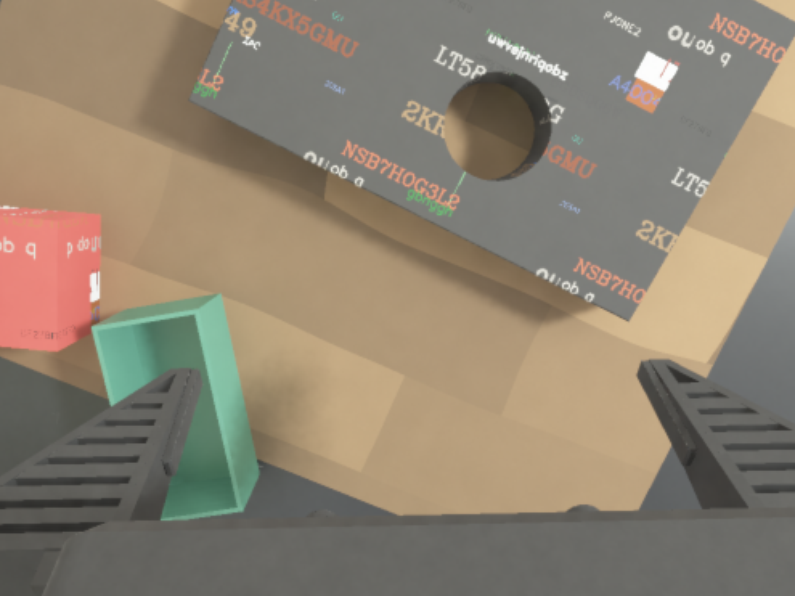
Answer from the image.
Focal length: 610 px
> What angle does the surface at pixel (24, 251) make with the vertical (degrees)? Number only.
90
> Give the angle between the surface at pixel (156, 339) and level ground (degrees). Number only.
0
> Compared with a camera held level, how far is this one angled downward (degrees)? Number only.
78
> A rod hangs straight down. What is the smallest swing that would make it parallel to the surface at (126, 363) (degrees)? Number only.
0
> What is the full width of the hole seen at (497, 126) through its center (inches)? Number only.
1.3
